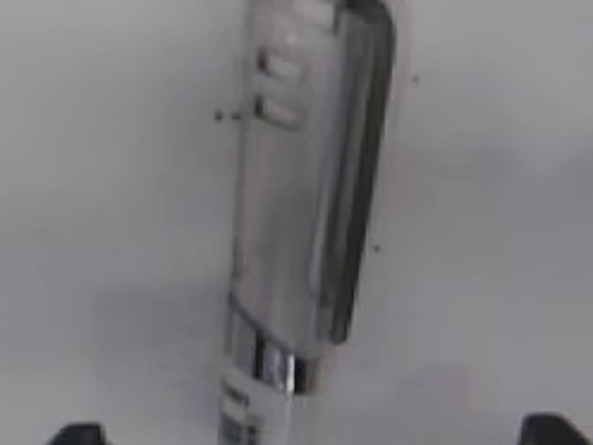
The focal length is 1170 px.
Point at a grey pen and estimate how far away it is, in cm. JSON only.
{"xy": [321, 32], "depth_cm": 11.9}
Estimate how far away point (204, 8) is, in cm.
12.8
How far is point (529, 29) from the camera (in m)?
0.128
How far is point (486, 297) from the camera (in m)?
0.141
